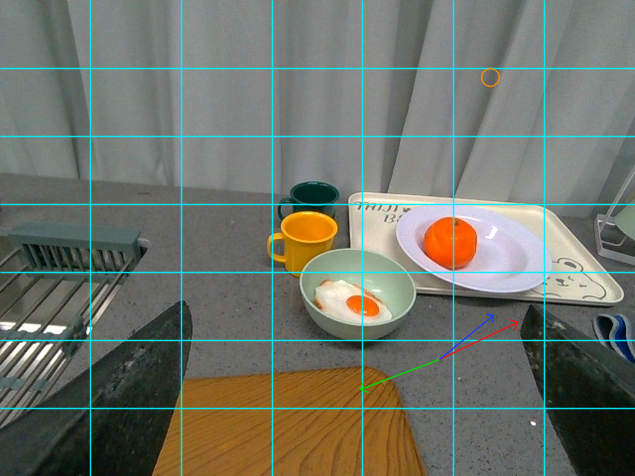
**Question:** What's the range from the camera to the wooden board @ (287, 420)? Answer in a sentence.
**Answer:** Its depth is about 35.9 cm.

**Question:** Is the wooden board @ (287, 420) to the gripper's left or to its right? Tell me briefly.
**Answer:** Left, no doubt.

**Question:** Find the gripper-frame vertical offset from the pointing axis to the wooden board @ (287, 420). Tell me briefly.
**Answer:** 25.2 cm down in the tool frame.

